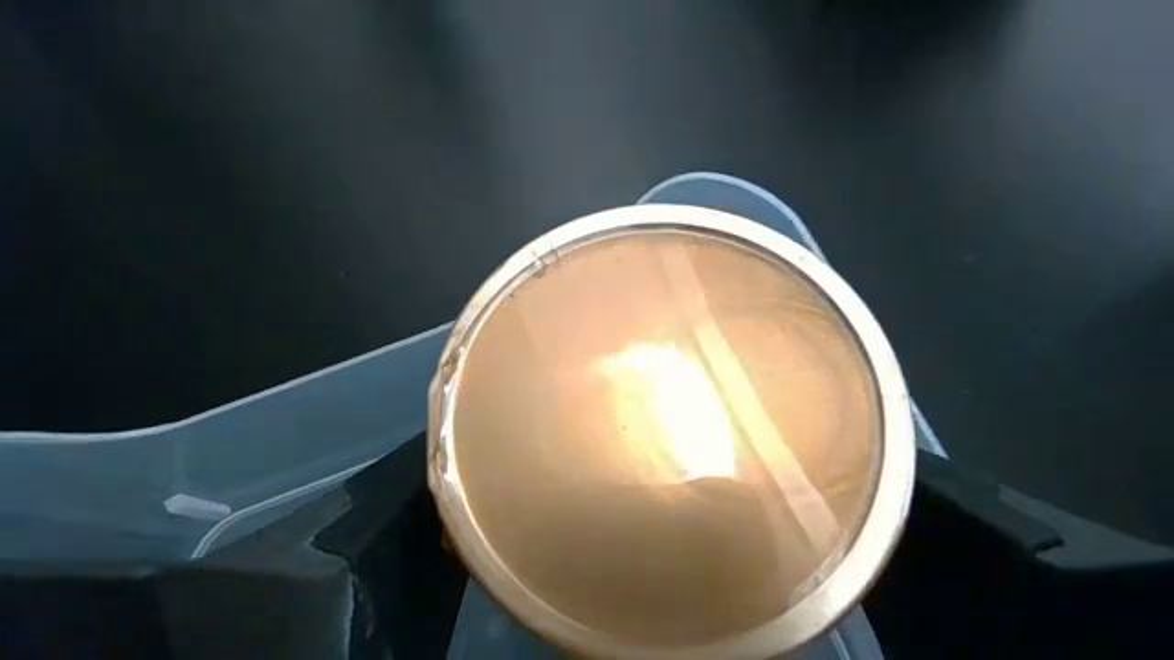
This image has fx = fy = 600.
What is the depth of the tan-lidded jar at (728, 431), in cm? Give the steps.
Actual span ≈ 5.9 cm
Endpoints: (430, 431), (912, 431)
Span in pixels = 912 - 430 = 482 px
Distance from the camera = focal length · actual span / span in pixels = 600 · 5.9 / 482 = 7.3 cm
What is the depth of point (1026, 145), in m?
0.218
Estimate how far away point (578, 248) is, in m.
0.085
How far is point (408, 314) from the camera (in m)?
0.209
